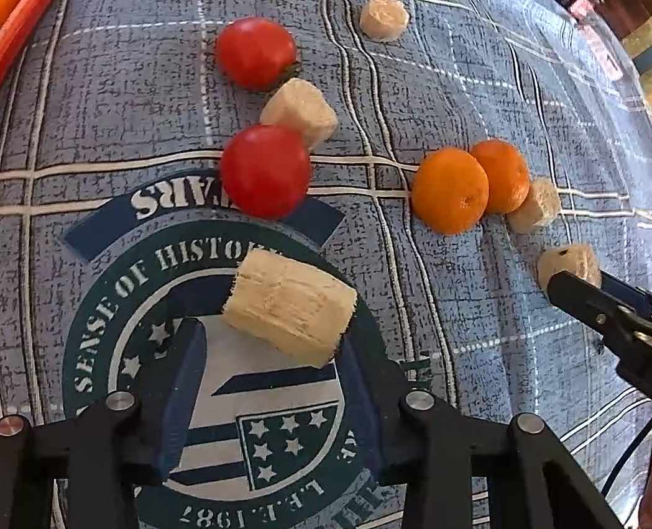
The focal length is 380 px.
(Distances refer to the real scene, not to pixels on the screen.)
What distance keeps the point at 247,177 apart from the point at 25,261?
0.277 feet

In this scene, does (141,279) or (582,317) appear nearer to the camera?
(141,279)

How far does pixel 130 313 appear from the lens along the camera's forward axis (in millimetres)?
115

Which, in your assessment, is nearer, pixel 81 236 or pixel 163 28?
pixel 81 236

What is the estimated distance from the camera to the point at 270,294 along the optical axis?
0.355 ft

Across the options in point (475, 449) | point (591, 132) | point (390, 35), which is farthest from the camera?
point (591, 132)

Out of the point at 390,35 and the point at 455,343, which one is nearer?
the point at 455,343

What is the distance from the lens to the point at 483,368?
6.47 inches

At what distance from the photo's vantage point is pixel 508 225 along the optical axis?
0.20 meters

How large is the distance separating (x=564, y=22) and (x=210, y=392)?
1.544 feet

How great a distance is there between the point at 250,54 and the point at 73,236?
96mm

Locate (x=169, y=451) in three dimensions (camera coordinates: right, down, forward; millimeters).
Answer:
(-31, 40, 69)

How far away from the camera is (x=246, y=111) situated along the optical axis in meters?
0.15

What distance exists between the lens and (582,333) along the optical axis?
20.7 centimetres

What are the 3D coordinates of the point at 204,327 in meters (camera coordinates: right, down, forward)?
(-0.038, 0.020, 0.115)

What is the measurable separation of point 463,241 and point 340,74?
0.327 ft

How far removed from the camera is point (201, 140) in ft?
0.45

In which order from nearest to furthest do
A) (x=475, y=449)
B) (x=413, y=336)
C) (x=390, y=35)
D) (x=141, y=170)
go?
(x=475, y=449)
(x=141, y=170)
(x=413, y=336)
(x=390, y=35)

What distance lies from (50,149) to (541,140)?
28.3 centimetres

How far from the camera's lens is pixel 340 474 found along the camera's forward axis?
13.3 cm

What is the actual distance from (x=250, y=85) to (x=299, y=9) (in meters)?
0.07

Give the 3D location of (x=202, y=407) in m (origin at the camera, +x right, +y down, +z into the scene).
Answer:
(-0.040, 0.049, 0.119)

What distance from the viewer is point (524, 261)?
0.641ft
